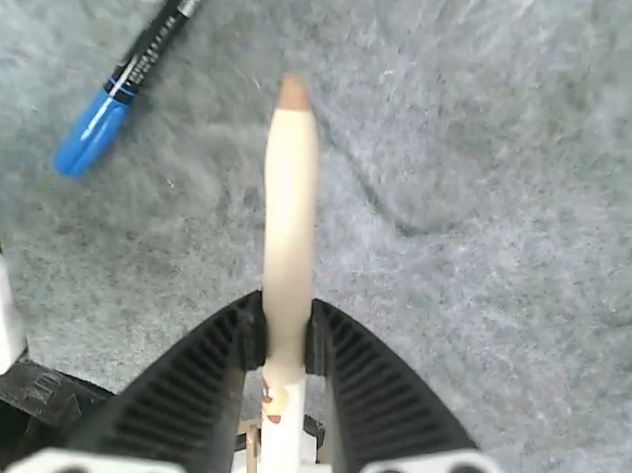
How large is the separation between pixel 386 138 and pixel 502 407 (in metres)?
0.160

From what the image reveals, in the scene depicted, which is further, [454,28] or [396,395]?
[454,28]

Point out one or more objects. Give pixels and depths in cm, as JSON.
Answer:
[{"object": "cream pencil", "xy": [291, 210], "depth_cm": 11.3}]

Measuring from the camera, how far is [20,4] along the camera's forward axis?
0.592 feet

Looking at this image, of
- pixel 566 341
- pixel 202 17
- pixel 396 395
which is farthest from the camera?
pixel 566 341

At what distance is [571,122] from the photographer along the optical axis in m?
0.196

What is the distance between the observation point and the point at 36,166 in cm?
20.8

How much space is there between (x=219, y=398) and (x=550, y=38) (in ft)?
0.567

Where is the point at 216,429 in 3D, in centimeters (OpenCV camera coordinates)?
(-1.8, 3.5, 9.1)

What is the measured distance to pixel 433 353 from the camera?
24.5 cm

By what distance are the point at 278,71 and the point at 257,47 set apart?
0.038 feet

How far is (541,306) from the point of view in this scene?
233mm

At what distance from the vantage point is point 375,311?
23.6 centimetres

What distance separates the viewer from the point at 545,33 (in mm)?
181

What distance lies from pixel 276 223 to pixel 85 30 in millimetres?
128

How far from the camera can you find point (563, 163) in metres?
0.203

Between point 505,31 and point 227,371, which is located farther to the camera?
point 505,31

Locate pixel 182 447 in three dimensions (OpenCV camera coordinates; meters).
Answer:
(-0.023, 0.036, 0.084)
